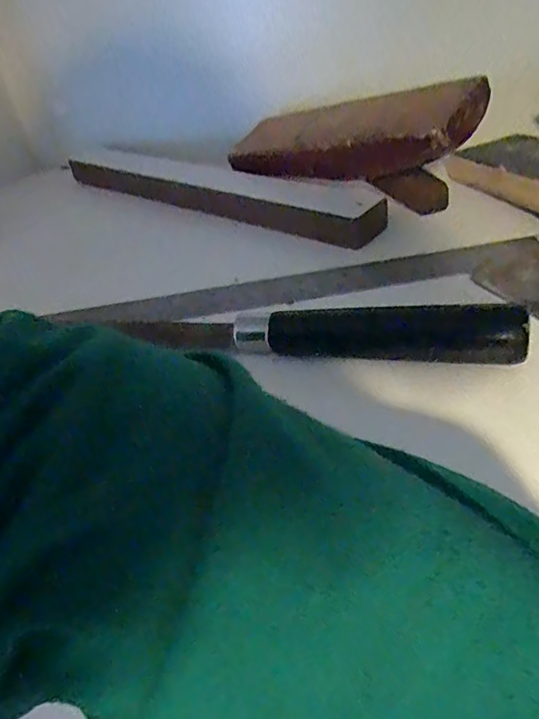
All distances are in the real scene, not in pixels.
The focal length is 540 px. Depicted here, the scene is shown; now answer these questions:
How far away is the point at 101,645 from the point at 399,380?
0.150 metres

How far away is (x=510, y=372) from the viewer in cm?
22.4

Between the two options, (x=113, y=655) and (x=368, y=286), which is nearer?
(x=113, y=655)

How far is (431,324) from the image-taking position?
234 mm

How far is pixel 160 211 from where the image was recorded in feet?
1.484

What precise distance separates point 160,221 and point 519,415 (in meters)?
0.349

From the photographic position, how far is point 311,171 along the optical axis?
0.365 meters

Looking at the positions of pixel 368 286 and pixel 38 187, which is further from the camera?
pixel 38 187

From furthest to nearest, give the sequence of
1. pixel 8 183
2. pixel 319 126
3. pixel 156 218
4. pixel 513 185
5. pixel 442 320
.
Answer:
pixel 8 183, pixel 156 218, pixel 319 126, pixel 513 185, pixel 442 320

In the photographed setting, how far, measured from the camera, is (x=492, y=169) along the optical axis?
1.111ft

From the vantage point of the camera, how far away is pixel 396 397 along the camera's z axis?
8.91 inches

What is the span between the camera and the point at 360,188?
338 mm

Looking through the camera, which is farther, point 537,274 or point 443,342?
point 537,274

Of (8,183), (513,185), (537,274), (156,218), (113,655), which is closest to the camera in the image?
(113,655)

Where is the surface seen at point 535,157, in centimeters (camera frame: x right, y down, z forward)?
(16.7, -12.7, 33.9)

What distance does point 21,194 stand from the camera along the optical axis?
1.874ft

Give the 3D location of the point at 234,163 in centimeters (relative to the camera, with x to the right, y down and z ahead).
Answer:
(-2.7, -15.0, 41.2)

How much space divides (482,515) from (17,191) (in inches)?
22.64

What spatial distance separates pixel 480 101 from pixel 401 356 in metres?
0.158

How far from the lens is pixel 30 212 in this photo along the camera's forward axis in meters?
0.618

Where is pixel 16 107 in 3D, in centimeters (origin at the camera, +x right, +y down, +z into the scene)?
(-21.1, -21.0, 45.0)

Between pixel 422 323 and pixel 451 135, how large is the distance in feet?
0.394
